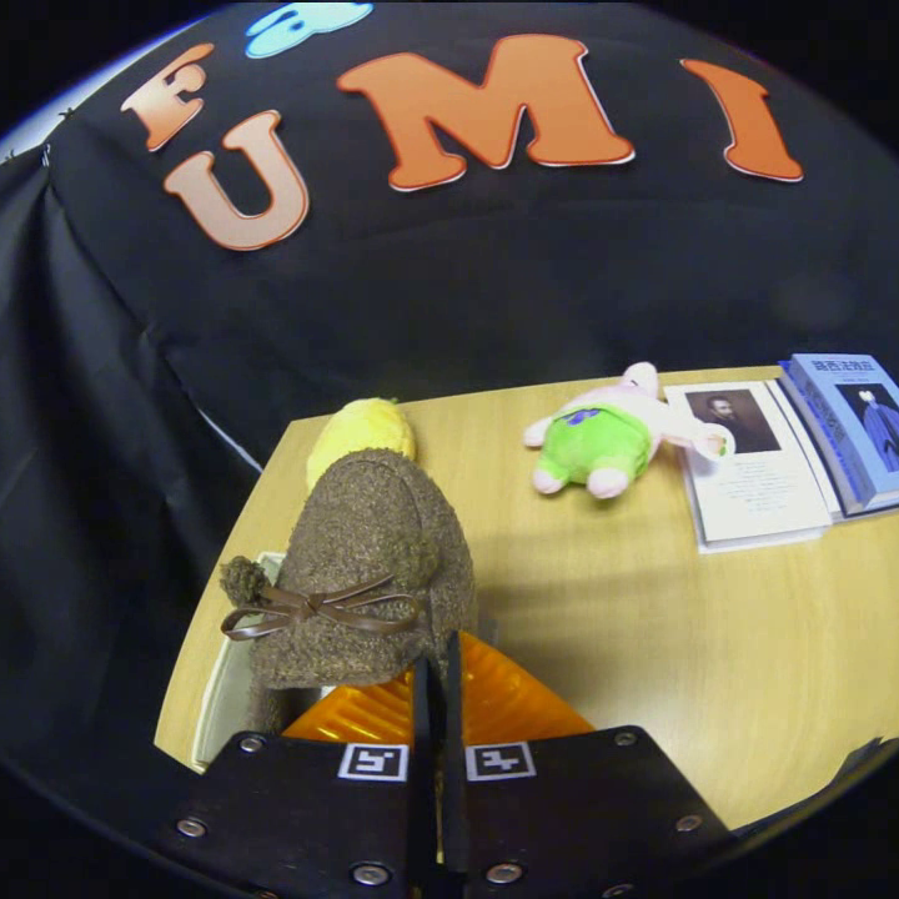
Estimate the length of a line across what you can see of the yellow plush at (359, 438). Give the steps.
Physical span ≈ 13.7 cm
Edges: (310, 453), (409, 423)
Apparent span = √((409 - 310)² + (453 - 423)²) = 103 px
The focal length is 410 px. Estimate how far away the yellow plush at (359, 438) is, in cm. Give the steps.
Depth = focal length · physical span / apparent span = 410 · 13.7 / 103 = 54.5 cm
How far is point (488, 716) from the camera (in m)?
0.084
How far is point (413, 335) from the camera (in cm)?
67.2
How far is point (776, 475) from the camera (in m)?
0.339
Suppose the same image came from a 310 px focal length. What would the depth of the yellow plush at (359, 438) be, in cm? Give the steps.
Depth = focal length · physical span / apparent span = 310 · 13.7 / 103 = 41.2 cm
